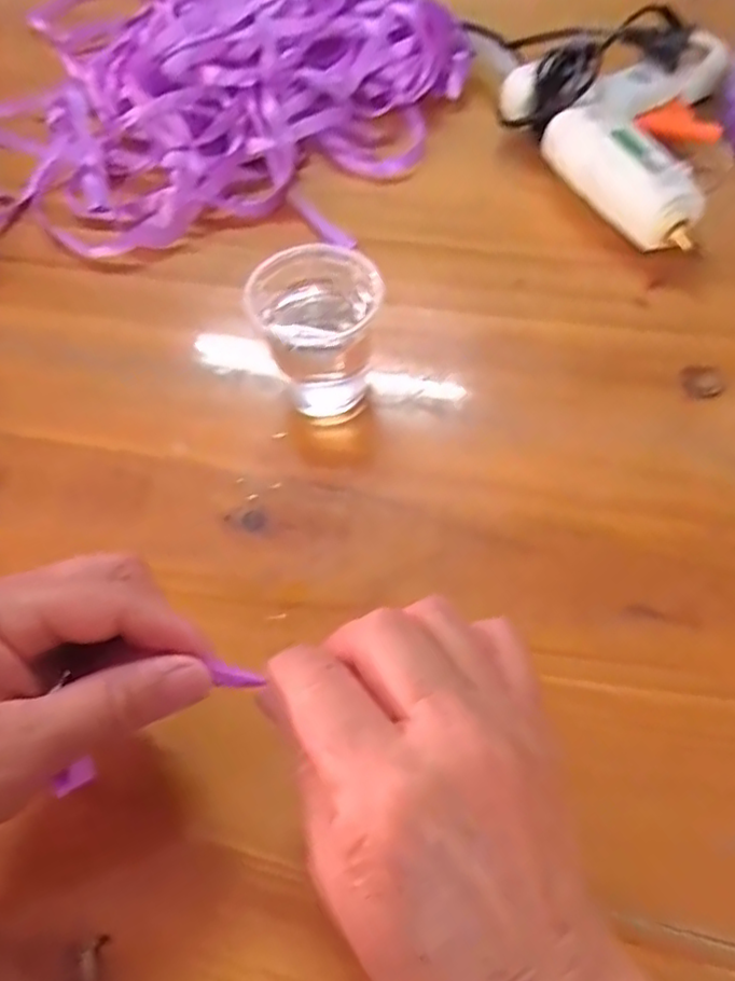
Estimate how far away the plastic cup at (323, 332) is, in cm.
34.5
